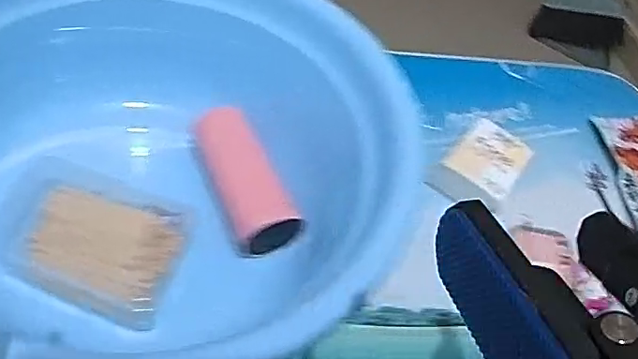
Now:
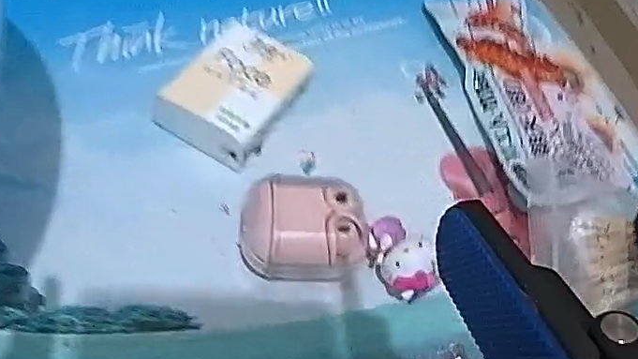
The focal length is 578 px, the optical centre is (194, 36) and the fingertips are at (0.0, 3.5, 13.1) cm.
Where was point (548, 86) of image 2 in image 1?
out of view
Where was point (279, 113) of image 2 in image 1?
[516, 184]
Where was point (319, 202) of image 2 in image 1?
[551, 245]
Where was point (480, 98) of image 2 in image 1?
[628, 191]
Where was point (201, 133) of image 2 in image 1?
[468, 193]
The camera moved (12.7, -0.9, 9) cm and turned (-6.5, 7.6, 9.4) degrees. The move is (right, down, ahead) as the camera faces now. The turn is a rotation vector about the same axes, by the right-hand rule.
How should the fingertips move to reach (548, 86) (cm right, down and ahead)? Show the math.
In image 1: out of view, so can't triangulate
Estimated depth ≈ 26.7 cm
Right of the camera ≈ 19.0 cm
Down from the camera ≈ 2.7 cm
Offset = (right, down, depth) - fingertips = (19.0, 2.7, 26.7) - (0.0, 3.5, 13.1) = (19.0, -0.8, 13.6) cm
Would the fingertips close on that exact spot? no
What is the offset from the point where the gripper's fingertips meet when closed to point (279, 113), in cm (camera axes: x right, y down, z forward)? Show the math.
In image 1: (516, 184)
Lens distortion: too large to triangulate
Estimated depth ≈ 25.3 cm
Right of the camera = (x - centre x) · depth / focal length = (279 - 194) · 25.3 / 578 = 3.7 cm
Down from the camera = (y - centre y) · depth / focal length = (113 - 36) · 25.3 / 578 = 3.4 cm
Offset = (right, down, depth) - fingertips = (3.7, 3.4, 25.3) - (0.0, 3.5, 13.1) = (3.7, -0.1, 12.2) cm
Would the fingertips close on that exact spot? no
